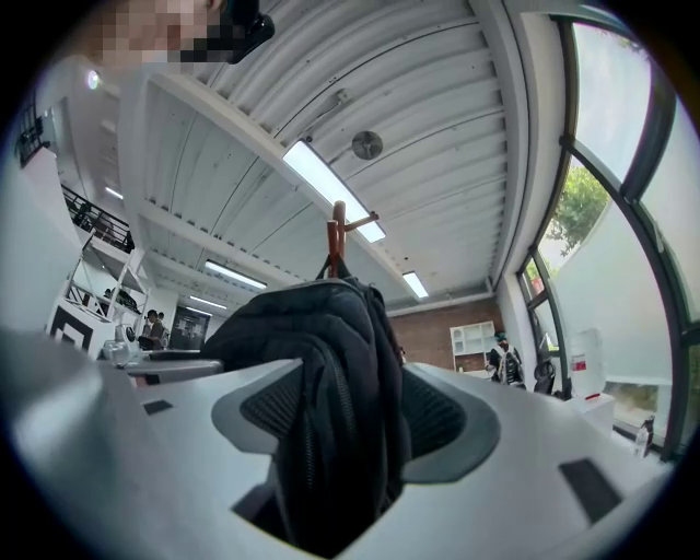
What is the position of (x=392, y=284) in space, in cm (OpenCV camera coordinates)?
(93.8, 8.8, 378.7)

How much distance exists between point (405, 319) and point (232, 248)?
4.342 metres

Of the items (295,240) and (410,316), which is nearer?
(295,240)

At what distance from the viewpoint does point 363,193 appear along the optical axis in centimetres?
166.9

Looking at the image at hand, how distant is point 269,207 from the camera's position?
1837 millimetres

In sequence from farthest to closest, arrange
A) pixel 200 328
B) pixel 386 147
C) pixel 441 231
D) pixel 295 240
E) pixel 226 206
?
pixel 200 328 > pixel 295 240 > pixel 441 231 > pixel 226 206 > pixel 386 147

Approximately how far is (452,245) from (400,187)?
144.8 cm

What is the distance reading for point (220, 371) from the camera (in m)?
0.131

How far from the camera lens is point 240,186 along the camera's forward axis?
4.988 feet

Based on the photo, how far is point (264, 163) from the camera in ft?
4.338

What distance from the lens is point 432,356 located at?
3640 mm

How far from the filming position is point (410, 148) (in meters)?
1.196

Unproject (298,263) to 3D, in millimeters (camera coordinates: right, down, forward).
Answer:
(-1021, -344, 3035)

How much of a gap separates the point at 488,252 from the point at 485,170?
1778 millimetres

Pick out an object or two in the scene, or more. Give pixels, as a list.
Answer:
- wooden coat rack (337, 233)
- black backpack (318, 329)

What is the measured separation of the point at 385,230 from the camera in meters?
2.198

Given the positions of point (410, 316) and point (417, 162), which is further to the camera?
point (410, 316)

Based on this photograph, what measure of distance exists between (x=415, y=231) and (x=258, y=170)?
2.062m
